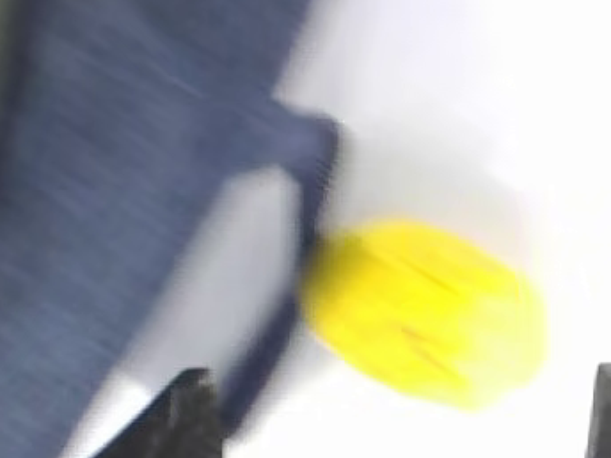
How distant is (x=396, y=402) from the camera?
30.4 cm

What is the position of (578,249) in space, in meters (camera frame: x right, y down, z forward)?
(0.090, 0.007, 0.281)

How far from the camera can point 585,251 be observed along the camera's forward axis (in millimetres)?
280

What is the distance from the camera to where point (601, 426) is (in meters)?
0.104

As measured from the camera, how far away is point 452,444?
28.8 cm

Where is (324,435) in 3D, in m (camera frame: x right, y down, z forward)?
(0.007, 0.076, 0.319)

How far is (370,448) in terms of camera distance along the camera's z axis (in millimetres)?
306

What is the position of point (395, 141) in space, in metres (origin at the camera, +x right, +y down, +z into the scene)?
(0.035, -0.034, 0.337)

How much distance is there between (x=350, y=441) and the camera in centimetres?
31.1

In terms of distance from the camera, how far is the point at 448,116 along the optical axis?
32.6 centimetres

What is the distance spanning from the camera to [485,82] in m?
0.320

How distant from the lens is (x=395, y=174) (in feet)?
1.093
